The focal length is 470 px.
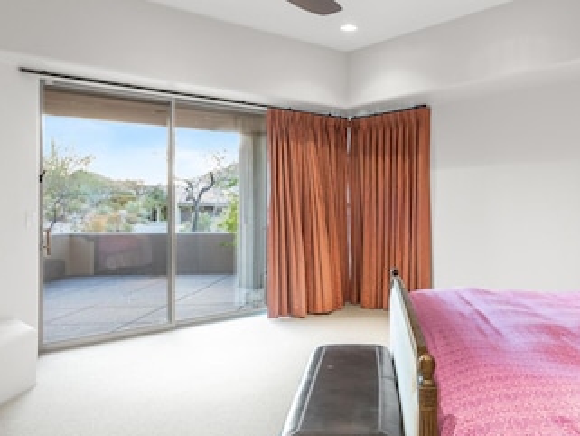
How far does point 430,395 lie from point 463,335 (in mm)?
691

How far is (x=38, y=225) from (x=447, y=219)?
12.0 ft

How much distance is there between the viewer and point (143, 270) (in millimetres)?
5308

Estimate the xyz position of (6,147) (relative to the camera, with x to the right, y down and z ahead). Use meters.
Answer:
(-2.02, -0.54, 3.85)

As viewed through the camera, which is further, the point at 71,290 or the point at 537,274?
the point at 71,290

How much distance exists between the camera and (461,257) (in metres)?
4.62

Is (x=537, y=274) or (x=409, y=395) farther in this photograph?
(x=537, y=274)

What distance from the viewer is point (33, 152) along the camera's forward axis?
407 centimetres

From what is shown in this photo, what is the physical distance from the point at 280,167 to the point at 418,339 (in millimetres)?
3684

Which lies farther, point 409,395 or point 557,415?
point 409,395

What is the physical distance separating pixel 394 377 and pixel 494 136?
10.00ft

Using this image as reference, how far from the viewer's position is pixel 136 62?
13.2ft

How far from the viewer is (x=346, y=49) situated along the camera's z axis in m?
5.02

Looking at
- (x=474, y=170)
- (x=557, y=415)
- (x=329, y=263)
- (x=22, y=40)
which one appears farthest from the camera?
(x=329, y=263)

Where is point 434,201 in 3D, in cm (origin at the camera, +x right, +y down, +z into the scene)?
(158, -18, 483)

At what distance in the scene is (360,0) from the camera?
373cm

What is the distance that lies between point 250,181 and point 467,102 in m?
2.47

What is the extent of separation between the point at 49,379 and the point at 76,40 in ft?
8.06

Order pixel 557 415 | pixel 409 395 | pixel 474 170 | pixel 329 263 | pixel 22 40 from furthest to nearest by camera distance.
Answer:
pixel 329 263 > pixel 474 170 > pixel 22 40 > pixel 409 395 > pixel 557 415

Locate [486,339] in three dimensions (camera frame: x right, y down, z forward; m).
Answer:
(0.80, 0.48, 1.79)

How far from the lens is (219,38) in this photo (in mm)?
4372

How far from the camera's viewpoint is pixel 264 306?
5425 mm

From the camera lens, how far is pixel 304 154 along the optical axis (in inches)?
206
